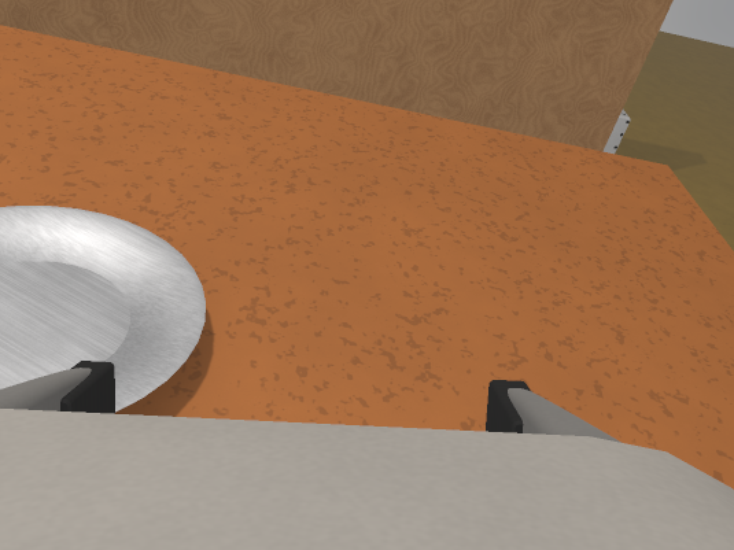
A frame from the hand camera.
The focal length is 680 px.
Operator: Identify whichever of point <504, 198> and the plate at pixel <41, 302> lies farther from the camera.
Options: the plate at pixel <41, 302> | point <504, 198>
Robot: point <504, 198>
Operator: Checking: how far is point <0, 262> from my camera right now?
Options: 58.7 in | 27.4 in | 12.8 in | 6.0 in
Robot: 12.8 in
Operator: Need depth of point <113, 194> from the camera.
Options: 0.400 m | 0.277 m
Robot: 0.400 m
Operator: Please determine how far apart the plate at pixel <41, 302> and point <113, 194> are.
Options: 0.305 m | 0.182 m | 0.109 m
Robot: 0.109 m
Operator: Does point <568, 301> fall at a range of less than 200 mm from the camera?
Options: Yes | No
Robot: No
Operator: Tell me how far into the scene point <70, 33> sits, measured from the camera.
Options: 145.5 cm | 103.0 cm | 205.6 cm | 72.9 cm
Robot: 72.9 cm
